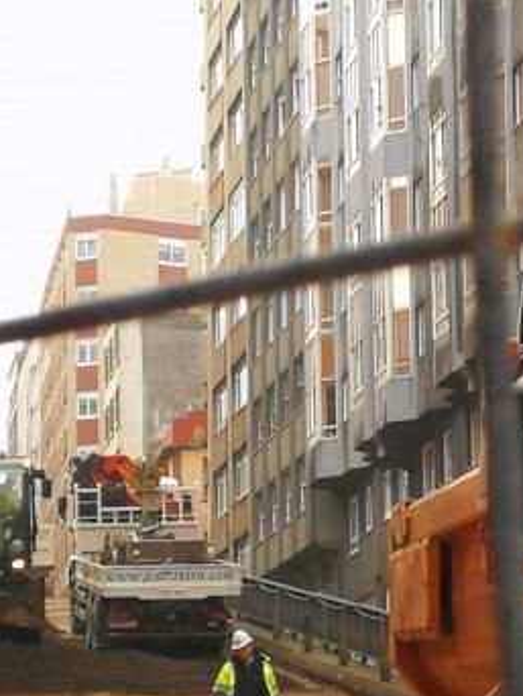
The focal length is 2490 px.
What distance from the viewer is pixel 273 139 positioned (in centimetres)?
6829

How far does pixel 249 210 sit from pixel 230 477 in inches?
368

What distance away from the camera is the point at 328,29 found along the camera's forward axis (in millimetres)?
61579

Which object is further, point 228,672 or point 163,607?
point 163,607

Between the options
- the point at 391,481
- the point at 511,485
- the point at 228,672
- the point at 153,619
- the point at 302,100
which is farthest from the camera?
the point at 302,100

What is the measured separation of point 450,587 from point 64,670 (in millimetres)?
28898

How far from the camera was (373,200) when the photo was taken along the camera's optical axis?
54.2 m

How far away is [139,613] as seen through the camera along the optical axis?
45164 millimetres

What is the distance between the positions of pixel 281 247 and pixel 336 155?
5.88m

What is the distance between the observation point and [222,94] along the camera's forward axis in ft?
258

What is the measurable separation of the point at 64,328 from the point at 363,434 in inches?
2074

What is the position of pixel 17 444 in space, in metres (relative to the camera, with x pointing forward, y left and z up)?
(78.58, 7.72, -3.06)

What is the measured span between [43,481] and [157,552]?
2.77m

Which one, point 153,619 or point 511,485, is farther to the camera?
point 153,619

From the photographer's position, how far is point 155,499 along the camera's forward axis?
174ft

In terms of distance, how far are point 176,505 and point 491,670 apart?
45.3 metres

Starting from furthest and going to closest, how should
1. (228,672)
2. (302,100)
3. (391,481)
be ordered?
1. (302,100)
2. (391,481)
3. (228,672)

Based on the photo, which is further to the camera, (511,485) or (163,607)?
(163,607)

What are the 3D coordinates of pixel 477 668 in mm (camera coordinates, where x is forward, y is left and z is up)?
(12949, -1123, -1669)

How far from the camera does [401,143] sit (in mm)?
52663

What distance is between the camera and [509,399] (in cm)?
233

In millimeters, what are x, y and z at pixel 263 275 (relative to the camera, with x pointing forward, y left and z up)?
(2533, -2, 73)

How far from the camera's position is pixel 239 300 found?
265 centimetres
